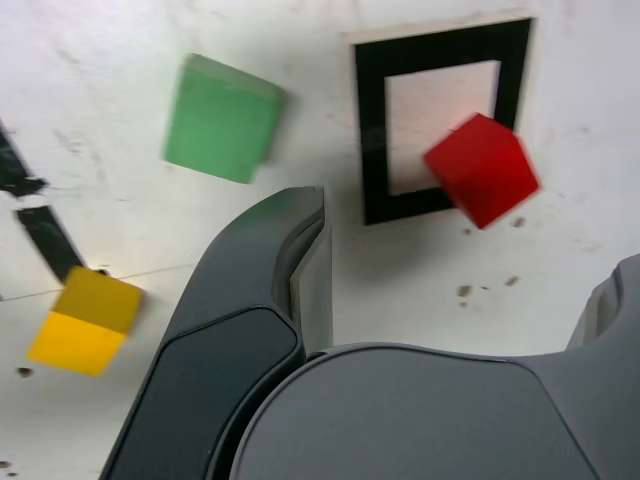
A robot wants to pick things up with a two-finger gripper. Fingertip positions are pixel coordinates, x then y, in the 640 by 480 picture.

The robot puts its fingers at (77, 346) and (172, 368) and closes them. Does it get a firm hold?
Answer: No

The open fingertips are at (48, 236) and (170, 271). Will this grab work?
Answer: No

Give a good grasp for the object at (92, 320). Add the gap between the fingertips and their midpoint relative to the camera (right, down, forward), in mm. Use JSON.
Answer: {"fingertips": [[37, 292], [142, 328]], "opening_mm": 63, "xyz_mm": [-139, 44, 240]}

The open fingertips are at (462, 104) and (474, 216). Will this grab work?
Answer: Yes

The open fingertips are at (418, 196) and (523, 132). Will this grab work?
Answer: Yes

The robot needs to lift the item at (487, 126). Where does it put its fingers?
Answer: [[423, 197], [518, 132]]

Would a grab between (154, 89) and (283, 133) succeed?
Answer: Yes

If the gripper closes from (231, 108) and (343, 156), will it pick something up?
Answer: No

